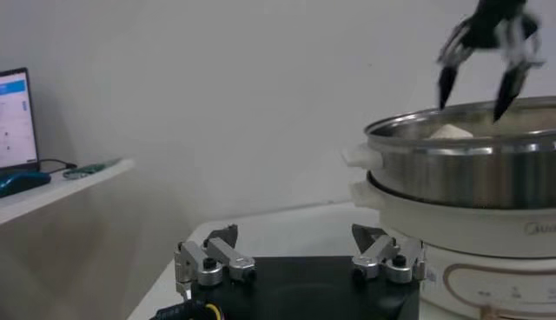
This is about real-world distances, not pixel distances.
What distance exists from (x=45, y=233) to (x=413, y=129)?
3.305ft

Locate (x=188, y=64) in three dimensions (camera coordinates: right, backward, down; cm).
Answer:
(-22.5, -69.1, -23.7)

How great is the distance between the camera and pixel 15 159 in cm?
68.0

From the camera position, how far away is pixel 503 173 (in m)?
0.269

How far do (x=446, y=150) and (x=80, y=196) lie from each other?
888 mm

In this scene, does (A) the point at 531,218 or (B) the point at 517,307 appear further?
(B) the point at 517,307

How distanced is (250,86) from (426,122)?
39.8 cm

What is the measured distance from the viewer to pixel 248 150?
72.8cm

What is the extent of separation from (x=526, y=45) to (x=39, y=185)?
2.379 ft

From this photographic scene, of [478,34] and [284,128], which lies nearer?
[478,34]

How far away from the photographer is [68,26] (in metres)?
0.691

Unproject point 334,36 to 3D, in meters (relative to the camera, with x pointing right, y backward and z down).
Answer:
(0.124, -0.651, -0.289)

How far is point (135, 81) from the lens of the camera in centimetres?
71.0

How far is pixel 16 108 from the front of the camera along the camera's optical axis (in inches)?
26.73

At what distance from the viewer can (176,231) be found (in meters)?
0.793

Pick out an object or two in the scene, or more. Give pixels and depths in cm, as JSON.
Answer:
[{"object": "steamer", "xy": [469, 161], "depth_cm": 28.0}]

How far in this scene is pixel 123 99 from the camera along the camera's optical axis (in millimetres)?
722

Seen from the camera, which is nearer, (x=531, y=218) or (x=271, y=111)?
(x=531, y=218)
